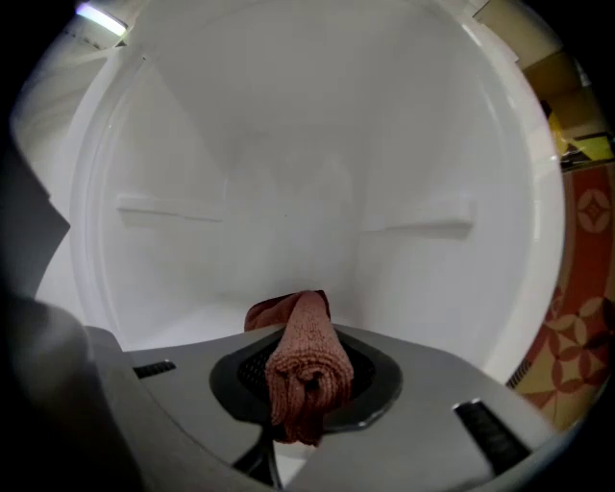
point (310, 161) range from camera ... 18.6 centimetres.
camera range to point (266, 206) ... 19.4 centimetres.
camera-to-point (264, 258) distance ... 19.9 centimetres.
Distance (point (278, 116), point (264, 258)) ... 20.8 centimetres.
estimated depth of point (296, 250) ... 19.6 centimetres.
